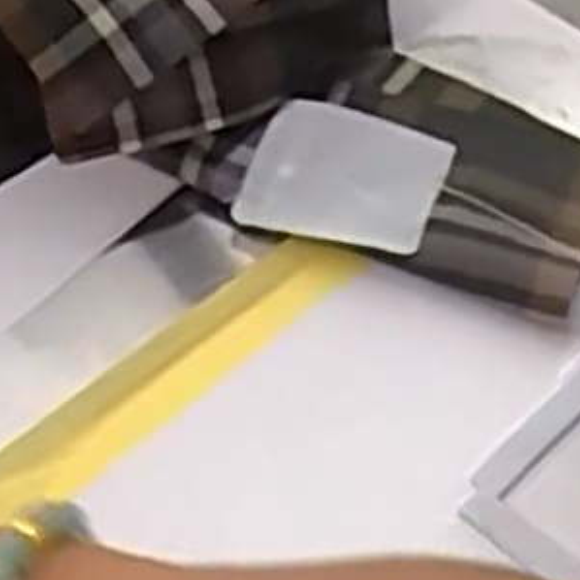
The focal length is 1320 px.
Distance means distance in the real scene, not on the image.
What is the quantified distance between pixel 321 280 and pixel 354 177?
0.04m

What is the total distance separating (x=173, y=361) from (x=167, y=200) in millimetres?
61

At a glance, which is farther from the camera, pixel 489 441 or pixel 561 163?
pixel 561 163

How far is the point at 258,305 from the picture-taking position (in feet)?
1.28

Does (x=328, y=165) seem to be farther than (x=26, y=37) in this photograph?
Yes

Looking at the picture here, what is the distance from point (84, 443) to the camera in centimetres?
36.3

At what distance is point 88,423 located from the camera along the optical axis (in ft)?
1.20

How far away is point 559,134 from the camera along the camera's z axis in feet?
1.44

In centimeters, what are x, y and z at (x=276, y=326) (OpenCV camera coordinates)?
(-0.4, 1.1, 38.9)

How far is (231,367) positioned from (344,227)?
54mm

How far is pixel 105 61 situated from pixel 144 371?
0.09m

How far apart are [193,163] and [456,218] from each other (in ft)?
0.27

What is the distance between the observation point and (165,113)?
15.65 inches

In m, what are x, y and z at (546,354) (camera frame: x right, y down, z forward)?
(0.075, 0.018, 0.383)

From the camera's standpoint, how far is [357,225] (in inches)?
15.57

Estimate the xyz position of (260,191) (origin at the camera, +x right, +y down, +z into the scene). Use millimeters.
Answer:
(-8, -29, 408)

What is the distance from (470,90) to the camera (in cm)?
45.7

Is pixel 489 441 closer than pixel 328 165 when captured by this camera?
Yes

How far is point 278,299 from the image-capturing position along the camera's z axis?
15.43 inches

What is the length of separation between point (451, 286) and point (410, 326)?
2.0cm

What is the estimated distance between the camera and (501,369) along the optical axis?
37.8 cm
